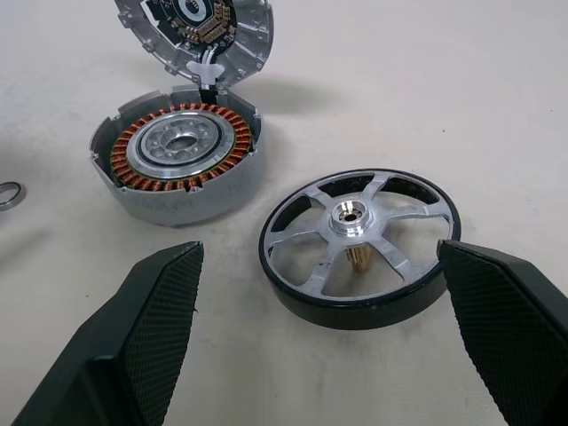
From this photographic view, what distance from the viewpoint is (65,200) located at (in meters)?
0.203

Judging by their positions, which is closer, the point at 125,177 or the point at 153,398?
the point at 153,398

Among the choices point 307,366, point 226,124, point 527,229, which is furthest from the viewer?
point 226,124

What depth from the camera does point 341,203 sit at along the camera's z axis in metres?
0.151

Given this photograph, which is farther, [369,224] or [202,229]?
[202,229]

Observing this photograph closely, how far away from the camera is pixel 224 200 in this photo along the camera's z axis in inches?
7.11

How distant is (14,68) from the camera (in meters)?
0.304

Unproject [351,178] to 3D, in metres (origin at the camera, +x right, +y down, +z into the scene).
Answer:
(0.036, -0.018, 0.179)

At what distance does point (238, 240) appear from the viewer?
180 mm

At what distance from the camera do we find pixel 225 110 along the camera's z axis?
21.7 cm

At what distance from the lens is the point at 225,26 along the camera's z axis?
7.44 inches

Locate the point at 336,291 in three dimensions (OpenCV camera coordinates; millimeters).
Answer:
(25, 35, 159)

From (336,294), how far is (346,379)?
3.6 centimetres

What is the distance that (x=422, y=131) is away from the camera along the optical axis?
22.4cm

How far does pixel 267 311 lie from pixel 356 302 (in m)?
0.049

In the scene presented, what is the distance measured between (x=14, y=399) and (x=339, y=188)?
16.6 cm

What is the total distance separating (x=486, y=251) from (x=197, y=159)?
0.143 metres
